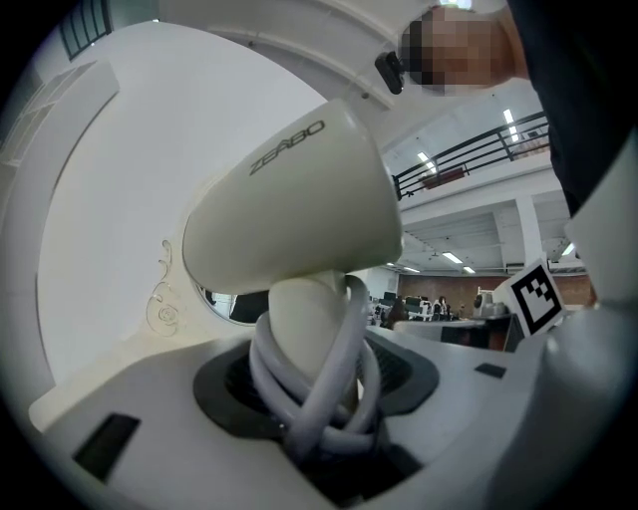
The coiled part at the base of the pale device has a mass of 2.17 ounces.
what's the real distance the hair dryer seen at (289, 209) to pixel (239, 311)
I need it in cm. 51.1 cm
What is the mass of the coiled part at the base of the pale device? Its mass is 2.17 ounces.
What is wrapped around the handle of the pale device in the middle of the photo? A grey cord is wrapped around it.
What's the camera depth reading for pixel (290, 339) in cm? 7.6 cm
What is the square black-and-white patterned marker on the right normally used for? Helping cameras track position
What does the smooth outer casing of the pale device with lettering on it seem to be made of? The casing seems to be made of plastic.
